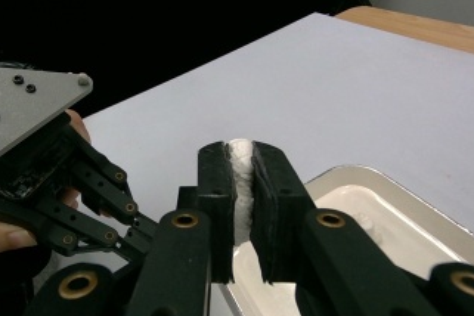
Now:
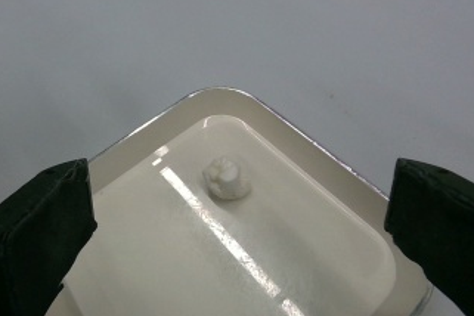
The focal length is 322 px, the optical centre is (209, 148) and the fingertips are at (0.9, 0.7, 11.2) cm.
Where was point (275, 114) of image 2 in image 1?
[400, 186]
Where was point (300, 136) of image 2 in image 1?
[421, 203]
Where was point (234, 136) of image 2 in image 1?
[365, 201]
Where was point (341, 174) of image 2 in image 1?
[458, 234]
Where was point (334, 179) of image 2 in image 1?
[451, 236]
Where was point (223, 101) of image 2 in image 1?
[357, 175]
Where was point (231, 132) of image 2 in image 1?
[363, 198]
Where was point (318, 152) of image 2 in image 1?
[437, 216]
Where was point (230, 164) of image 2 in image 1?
[367, 218]
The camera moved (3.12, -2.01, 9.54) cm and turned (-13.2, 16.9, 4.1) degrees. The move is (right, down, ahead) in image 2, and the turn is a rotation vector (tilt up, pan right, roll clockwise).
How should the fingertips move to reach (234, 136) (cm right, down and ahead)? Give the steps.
Match in image 1: (365, 201)
Lens distortion: small, but the point shifts too little to triangulate reliably
Estimated depth ≈ 19.3 cm
Right of the camera = (x - centre x) * depth / focal length = (234 - 209) * 19.3 / 322 = 1.5 cm
Down from the camera = (y - centre y) * depth / focal length = (136 - 148) * 19.3 / 322 = -0.7 cm
From the fingertips = (right, down, depth) - fingertips = (1.5, -0.7, 19.3) - (0.9, 0.7, 11.2) = (0.6, -1.4, 8.1) cm
Between the fingers? no
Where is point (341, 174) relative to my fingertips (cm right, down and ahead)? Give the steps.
Match in image 1: (458, 234)
Lens distortion: small
With the camera's turn undone = (458, 234) rotated by (13.2, -16.9, -4.1) degrees = (329, 139)
Shift in y = 139 - 174 = -35 px
Pixels from centre = 139 - 148 = -9 px
Depth = (focal length * move down - pixels from centre * move ahead) / shift = (322 * (-2.01) - (-9) * 9.54) / (-35) = (-647.22 - (-85.86)) / (-35) = -561.36 / (-35) = 16.0 cm
Right of the camera = (x - centre x) * depth / focal length = (341 - 209) * 16.0 / 322 = 6.6 cm
Down from the camera = (y - centre y) * depth / focal length = (174 - 148) * 16.0 / 322 = 1.3 cm
From the fingertips = (right, down, depth) - fingertips = (6.6, 1.3, 16.0) - (0.9, 0.7, 11.2) = (5.7, 0.6, 4.8) cm
Between the fingers? no
